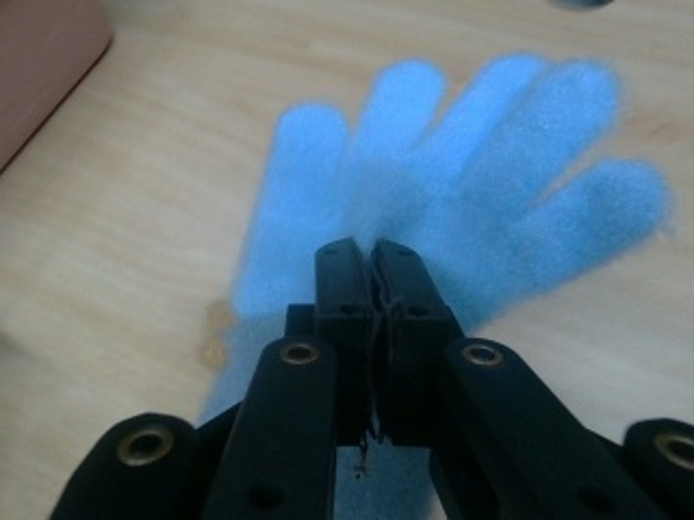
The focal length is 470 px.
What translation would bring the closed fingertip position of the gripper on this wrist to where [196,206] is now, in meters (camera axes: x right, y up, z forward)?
(-0.081, 0.035, 0.132)

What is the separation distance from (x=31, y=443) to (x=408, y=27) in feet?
0.999

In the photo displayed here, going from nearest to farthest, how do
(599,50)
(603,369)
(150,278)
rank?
(603,369) < (150,278) < (599,50)

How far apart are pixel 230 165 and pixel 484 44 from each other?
169 mm

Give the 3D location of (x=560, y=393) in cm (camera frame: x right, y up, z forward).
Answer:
(8.7, -5.4, 19.7)

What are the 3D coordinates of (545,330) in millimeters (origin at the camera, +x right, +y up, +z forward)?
(85, -30, 209)

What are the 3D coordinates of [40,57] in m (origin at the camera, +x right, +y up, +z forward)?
(-0.175, 0.116, 0.256)

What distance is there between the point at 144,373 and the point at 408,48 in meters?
0.237

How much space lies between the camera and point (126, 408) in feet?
0.657

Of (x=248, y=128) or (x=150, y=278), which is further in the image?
(x=248, y=128)

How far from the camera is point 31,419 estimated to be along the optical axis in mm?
200

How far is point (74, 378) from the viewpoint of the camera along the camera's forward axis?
20.7 centimetres

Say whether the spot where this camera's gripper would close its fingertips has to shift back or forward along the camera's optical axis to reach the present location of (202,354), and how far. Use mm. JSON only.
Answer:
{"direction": "forward", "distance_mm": 97}

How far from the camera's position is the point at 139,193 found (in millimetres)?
250

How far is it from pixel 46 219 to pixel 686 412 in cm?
31.2

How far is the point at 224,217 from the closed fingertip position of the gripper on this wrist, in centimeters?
14.7

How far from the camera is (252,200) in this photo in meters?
0.245

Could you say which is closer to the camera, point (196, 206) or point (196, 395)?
point (196, 395)

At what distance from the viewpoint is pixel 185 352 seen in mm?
211

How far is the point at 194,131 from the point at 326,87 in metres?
0.082

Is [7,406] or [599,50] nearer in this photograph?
[7,406]

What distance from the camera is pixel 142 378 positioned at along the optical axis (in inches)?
8.11

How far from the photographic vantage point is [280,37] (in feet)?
0.983

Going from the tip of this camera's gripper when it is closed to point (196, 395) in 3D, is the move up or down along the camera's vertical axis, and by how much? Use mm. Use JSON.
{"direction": "down", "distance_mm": 53}

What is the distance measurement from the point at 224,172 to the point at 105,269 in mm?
80

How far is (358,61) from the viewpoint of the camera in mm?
287

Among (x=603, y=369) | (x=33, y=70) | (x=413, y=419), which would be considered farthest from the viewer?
(x=33, y=70)
